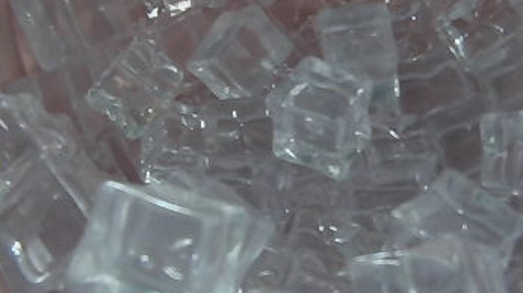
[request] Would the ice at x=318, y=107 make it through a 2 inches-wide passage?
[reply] Yes
